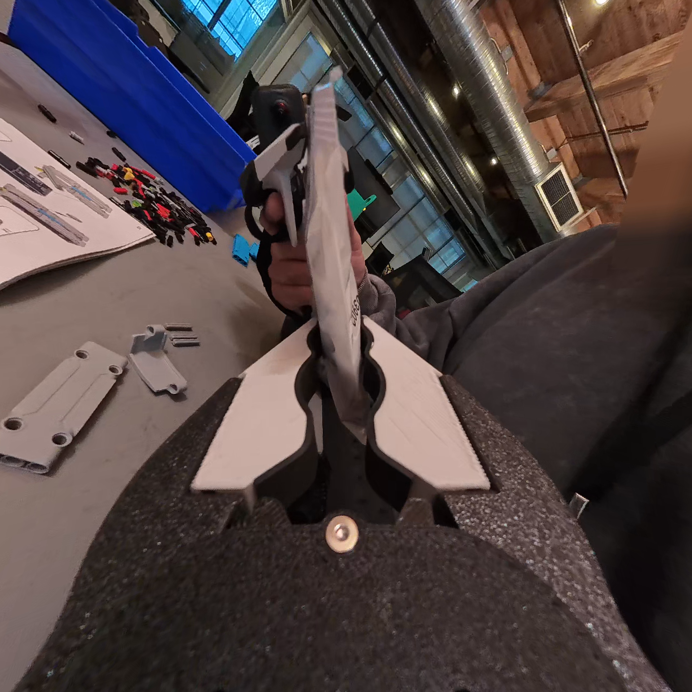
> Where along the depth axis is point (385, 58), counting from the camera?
The depth is 463.9 cm.
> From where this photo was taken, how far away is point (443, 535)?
Around 5.2 cm.
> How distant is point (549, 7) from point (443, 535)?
The distance is about 455.5 cm.
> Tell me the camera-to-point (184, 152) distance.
Close to 40.1 cm.
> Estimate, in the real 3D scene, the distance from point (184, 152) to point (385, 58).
Roughly 611.7 cm in a straight line.
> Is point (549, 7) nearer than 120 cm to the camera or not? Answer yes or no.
no
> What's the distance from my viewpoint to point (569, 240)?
Point (569, 240) sits about 34.7 cm away.
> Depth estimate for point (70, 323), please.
It's 17.2 cm away.
